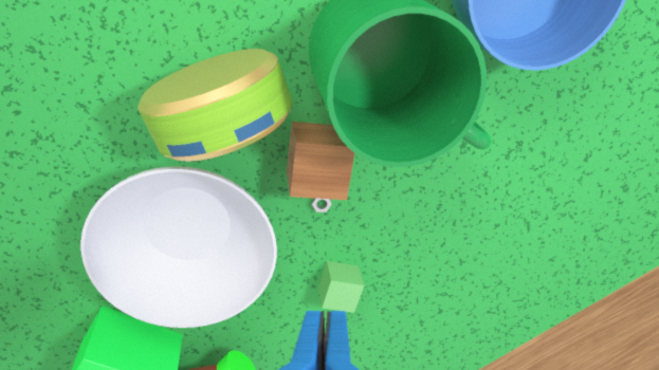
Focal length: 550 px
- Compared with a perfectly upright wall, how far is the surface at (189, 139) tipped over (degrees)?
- 70°
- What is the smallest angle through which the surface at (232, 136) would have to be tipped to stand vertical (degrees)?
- 80°
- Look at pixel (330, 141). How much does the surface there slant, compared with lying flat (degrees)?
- 88°
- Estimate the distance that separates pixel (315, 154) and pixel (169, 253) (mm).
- 145 mm
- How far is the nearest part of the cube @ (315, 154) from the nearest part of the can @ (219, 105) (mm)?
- 24 mm
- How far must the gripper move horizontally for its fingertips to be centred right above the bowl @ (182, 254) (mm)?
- 111 mm
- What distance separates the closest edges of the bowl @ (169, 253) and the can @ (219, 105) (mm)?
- 14 mm
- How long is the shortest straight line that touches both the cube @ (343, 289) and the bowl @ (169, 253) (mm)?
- 51 mm
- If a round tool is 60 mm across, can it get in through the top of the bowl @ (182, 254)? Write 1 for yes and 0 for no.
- 1
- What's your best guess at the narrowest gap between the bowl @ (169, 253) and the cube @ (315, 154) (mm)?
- 20 mm
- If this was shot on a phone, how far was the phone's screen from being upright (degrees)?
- 62°
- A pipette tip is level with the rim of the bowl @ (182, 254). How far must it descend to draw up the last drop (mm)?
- 39 mm
